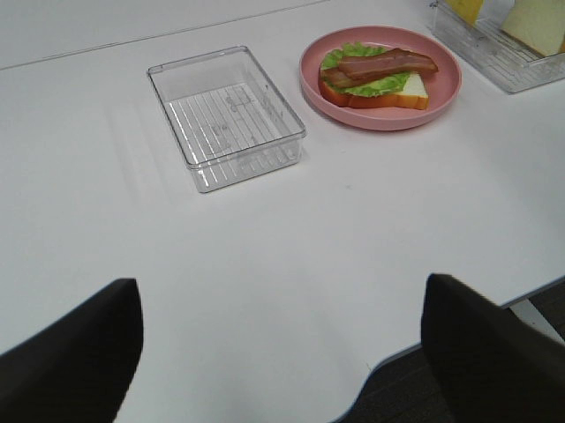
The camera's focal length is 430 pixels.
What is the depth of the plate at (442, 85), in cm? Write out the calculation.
Physical span: about 20.4 cm
Edge pixels: (300, 77), (461, 77)
Span in pixels = 461 - 300 = 161 px
Distance = focal length * physical span / span in pixels = 430 * 20.4 / 161 = 54.5 cm
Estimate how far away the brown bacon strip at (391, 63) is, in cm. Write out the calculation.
Physical span: about 12.4 cm
Edge pixels: (339, 70), (430, 58)
Span in pixels = sqrt((430 - 339)^2 + (70 - 58)^2) = 92 px
Distance = focal length * physical span / span in pixels = 430 * 12.4 / 92 = 58.0 cm
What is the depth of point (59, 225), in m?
0.44
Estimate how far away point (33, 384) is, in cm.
7.0
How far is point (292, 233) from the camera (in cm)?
43.7
